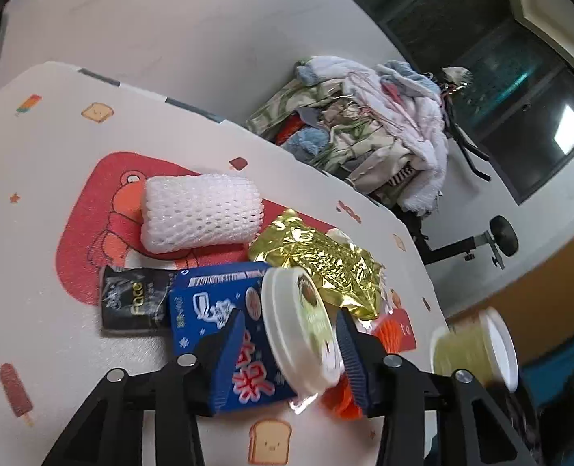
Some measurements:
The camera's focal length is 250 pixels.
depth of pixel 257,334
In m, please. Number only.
0.141

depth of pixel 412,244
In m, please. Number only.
0.637

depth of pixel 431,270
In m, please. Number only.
1.282

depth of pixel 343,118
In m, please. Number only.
0.831

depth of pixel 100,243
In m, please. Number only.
0.163

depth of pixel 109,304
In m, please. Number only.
0.132

